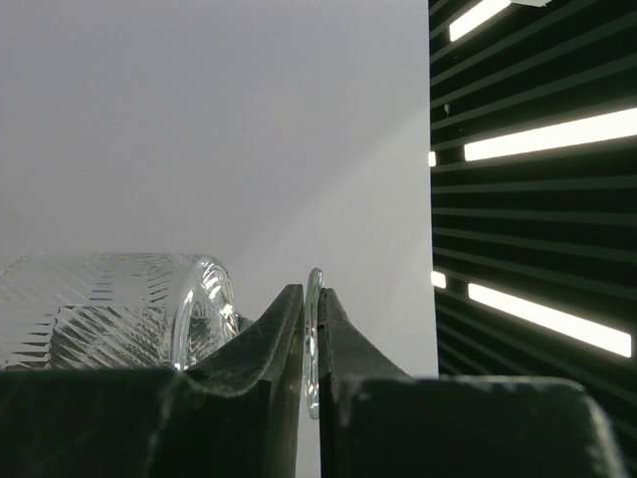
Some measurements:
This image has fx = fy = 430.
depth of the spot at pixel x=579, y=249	7 feet.
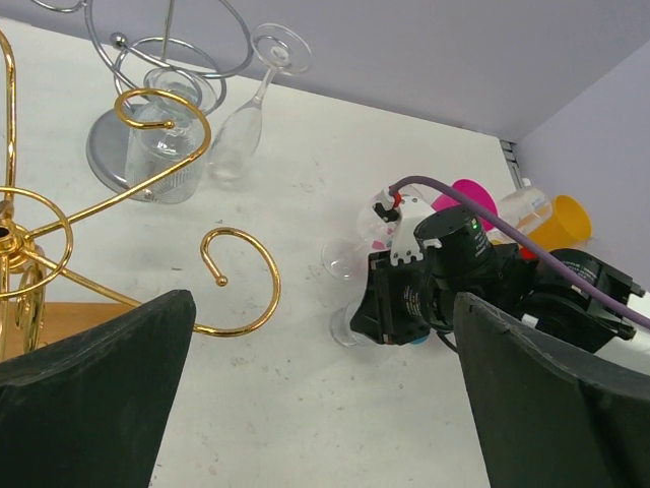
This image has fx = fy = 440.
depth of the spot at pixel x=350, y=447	2 feet.
